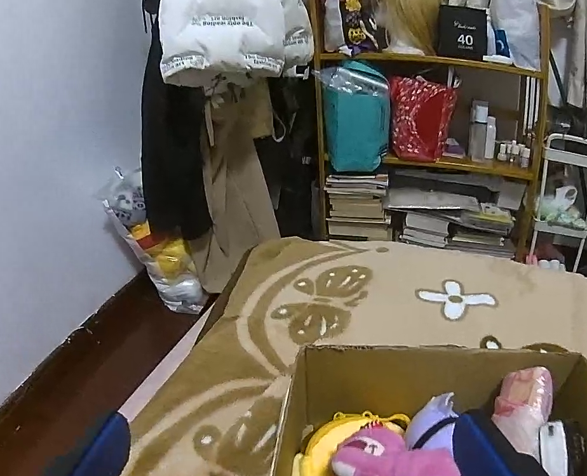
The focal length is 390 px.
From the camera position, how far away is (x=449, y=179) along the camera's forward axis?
1187mm

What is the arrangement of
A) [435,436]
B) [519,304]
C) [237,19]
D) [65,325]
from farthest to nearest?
1. [65,325]
2. [237,19]
3. [519,304]
4. [435,436]

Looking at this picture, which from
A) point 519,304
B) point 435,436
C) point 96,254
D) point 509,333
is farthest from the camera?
point 96,254

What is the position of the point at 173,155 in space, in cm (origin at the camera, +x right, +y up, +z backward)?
(-31.9, 22.9, -101.1)

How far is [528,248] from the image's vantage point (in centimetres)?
111.5

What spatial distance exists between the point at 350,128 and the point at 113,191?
708mm

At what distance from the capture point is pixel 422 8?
37.84 inches

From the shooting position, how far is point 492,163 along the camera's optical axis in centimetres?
112.9

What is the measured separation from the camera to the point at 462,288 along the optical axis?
0.53 meters

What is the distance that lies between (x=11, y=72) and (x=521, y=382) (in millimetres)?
1147

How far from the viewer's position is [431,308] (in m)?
0.48

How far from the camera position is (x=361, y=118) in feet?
3.51

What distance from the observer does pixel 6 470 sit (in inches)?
26.91

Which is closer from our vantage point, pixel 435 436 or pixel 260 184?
pixel 435 436

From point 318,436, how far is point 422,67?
1.08 metres

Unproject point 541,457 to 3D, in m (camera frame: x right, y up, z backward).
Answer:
(0.168, -0.138, -0.192)

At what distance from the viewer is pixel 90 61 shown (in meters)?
0.97

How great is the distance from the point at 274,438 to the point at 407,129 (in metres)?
0.99

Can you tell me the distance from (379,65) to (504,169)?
491 millimetres

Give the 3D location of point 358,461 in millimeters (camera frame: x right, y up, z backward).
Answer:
(38, -127, -196)

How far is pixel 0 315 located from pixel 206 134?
2.418ft

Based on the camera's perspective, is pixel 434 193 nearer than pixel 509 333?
No

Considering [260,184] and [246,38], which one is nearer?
[246,38]
